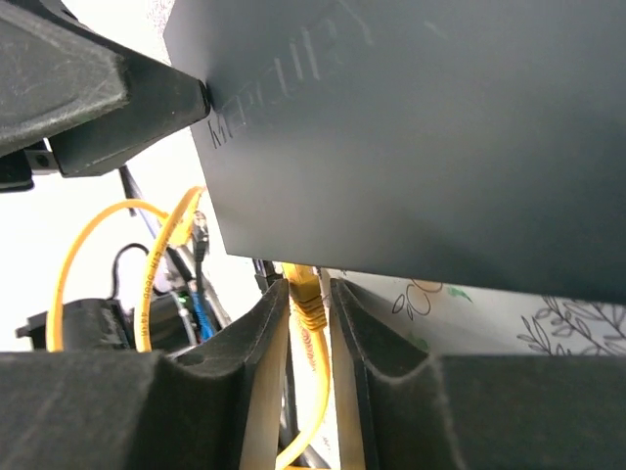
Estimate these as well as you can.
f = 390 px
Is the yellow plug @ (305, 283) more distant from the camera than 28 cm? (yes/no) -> No
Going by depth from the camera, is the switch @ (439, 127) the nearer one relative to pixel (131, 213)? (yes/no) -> Yes
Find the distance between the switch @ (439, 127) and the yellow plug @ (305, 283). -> 9.5 cm
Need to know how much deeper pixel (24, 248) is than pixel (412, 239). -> 50.7 cm
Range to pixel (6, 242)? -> 56.2 cm
